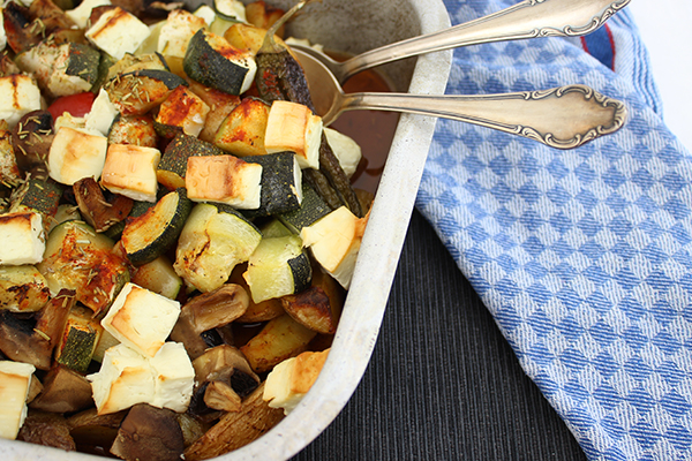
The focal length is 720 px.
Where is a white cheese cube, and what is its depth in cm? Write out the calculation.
Location: (336, 242)
Opposite edges: (335, 210), (344, 287)
Apparent size = sqrt((344 - 335)^2 + (287 - 210)^2) = 78 px
True size ≈ 3.3 cm
Depth = focal length * true size / apparent size = 720 * 3.3 / 78 = 30.5 cm
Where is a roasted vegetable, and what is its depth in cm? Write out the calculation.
Location: (277, 344)
Opposite edges: (248, 360), (305, 327)
Apparent size = sqrt((305 - 248)^2 + (360 - 327)^2) = 66 px
True size ≈ 2.9 cm
Depth = focal length * true size / apparent size = 720 * 2.9 / 66 = 31.6 cm
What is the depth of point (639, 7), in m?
0.478
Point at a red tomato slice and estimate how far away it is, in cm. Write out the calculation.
Location: (73, 105)
Opposite edges: (49, 111), (95, 97)
Apparent size = sqrt((95 - 49)^2 + (111 - 97)^2) = 48 px
True size ≈ 2.4 cm
Depth = focal length * true size / apparent size = 720 * 2.4 / 48 = 36.0 cm
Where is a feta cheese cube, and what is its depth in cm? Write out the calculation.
Location: (143, 379)
Opposite edges: (91, 384), (194, 373)
Apparent size = sqrt((194 - 91)^2 + (384 - 373)^2) = 104 px
True size ≈ 4.2 cm
Depth = focal length * true size / apparent size = 720 * 4.2 / 104 = 29.1 cm
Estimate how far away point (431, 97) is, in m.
0.317
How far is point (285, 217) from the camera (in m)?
0.315
